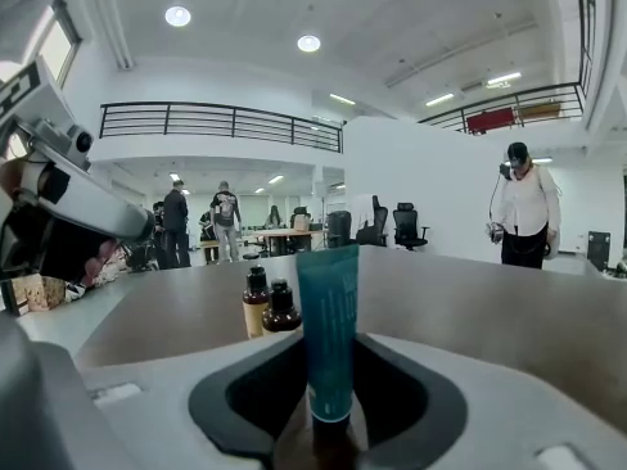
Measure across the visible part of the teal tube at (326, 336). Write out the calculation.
True span ≈ 2.6 cm
Edges: (303, 336), (354, 337)
Span in pixels = sqrt((354 - 303)^2 + (337 - 336)^2) = 51 px
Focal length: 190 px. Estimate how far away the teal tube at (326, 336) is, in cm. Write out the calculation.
Depth = focal length * true span / span in pixels = 190 * 2.6 / 51 = 9.7 cm
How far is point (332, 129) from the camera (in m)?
5.266
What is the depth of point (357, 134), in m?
4.700
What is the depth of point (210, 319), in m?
0.230
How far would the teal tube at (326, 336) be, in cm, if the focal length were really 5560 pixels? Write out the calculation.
Depth = focal length * true span / span in pixels = 5560 * 2.6 / 51 = 283.5 cm
